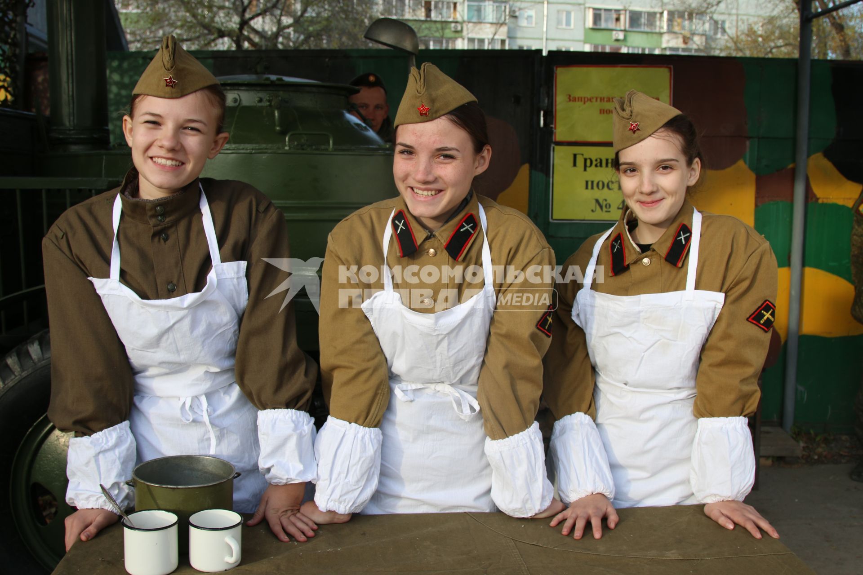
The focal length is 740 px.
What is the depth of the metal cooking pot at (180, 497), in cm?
185.6
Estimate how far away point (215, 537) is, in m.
1.715
